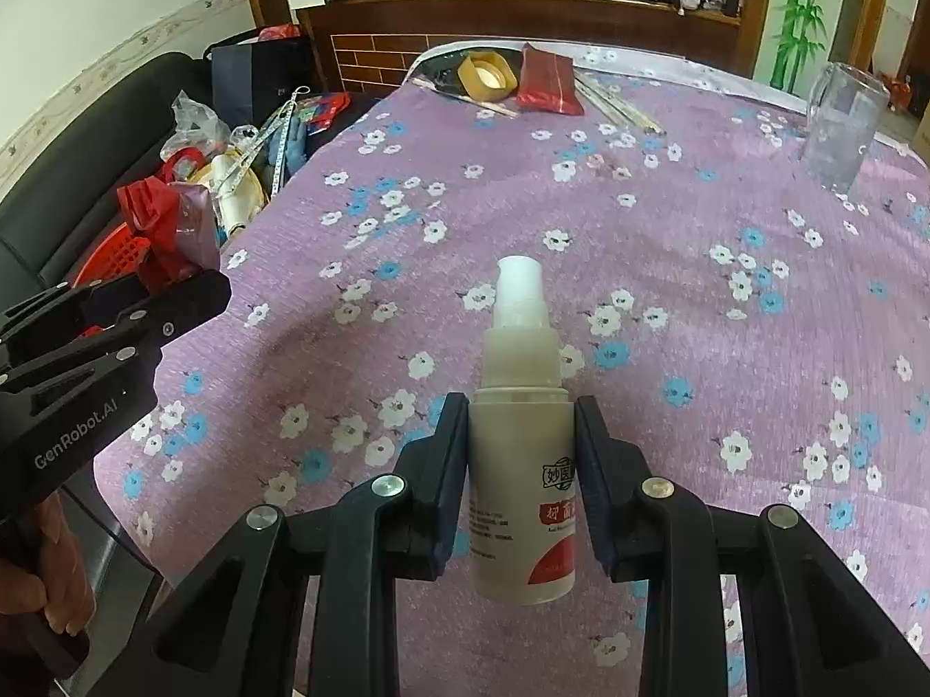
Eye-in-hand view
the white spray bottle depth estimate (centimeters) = 10.1
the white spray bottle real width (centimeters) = 2.7
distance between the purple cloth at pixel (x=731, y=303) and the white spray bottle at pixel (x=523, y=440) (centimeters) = 26.3
